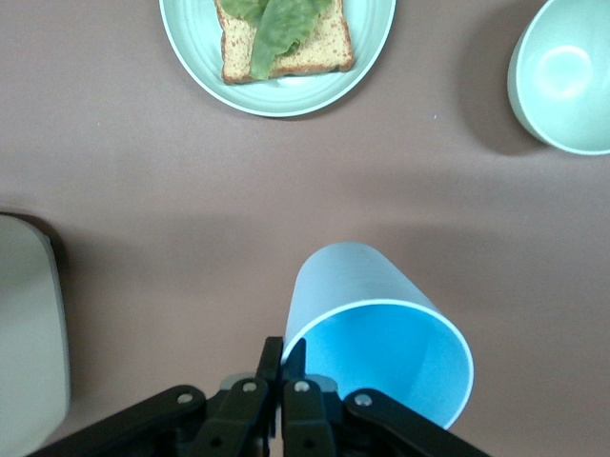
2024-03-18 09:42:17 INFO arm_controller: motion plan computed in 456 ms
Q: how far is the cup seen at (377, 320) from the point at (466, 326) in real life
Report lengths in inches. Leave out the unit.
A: 8.5
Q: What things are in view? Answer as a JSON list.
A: ["plate", "bread", "green leaf", "bowl", "blue cup", "pale rounded object", "black gripper"]
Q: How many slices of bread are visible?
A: There is one slice of bread visible.
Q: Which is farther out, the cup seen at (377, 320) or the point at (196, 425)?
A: cup seen at (377, 320)
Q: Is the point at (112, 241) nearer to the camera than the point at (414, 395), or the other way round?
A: point at (414, 395)
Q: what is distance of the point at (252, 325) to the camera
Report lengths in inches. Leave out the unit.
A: 15.7
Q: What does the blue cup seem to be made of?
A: Plastic
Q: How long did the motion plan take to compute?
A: The motion plan took 456 ms to compute.
